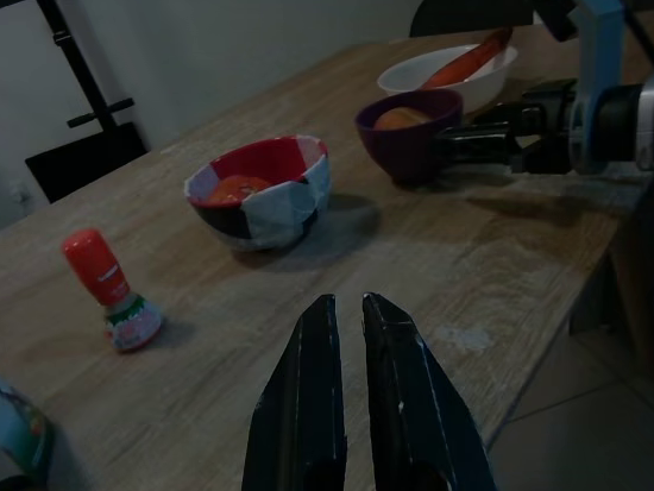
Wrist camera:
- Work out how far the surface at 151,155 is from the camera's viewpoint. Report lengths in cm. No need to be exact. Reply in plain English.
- Looking through the camera, the surface at 151,155 is about 77 cm away.
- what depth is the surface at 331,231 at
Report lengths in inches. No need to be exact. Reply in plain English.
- In this image, the depth of the surface at 331,231 is roughly 17 in.
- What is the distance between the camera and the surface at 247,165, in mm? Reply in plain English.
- The surface at 247,165 sits 465 mm from the camera.
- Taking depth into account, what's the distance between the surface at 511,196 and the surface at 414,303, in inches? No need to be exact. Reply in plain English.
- The surface at 511,196 and the surface at 414,303 are 6 in apart.
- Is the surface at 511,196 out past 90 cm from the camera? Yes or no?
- no
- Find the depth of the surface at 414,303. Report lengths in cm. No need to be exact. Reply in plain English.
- The surface at 414,303 lies at roughly 32 cm from the camera.
